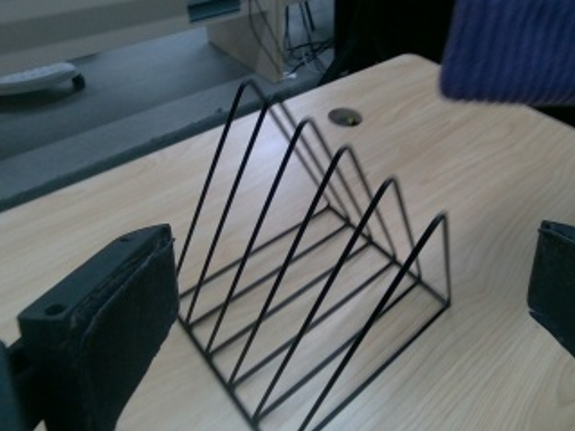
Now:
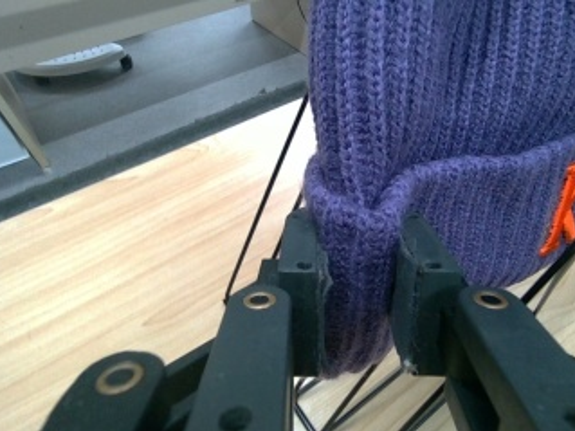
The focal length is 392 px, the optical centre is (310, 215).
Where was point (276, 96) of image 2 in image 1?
[232, 115]
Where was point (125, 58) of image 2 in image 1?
[77, 78]
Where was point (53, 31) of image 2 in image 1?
out of view
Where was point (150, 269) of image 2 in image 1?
hidden
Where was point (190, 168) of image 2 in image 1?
[137, 181]
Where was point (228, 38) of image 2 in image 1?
[184, 59]
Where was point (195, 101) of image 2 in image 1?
[151, 121]
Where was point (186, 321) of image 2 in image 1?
hidden
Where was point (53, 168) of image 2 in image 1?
out of view
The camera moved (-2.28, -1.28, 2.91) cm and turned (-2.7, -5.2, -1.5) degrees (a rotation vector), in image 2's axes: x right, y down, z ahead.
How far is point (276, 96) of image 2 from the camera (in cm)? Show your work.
In image 1: (232, 115)
Lens distortion: small
Corrected for the turn = (232, 115) rotated by (2.7, 5.2, 1.5) degrees = (271, 95)
Parallax in x = 271 - 276 = -5 px, too small to triangulate
Estimated depth ≈ 155.8 cm
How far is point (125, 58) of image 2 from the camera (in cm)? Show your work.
In image 1: (77, 78)
Lens distortion: small
Corrected for the turn = (77, 78) rotated by (2.7, 5.2, 1.5) degrees = (123, 59)
Parallax in x = 123 - 125 = -2 px, too small to triangulate
Estimated depth ≈ 163.5 cm
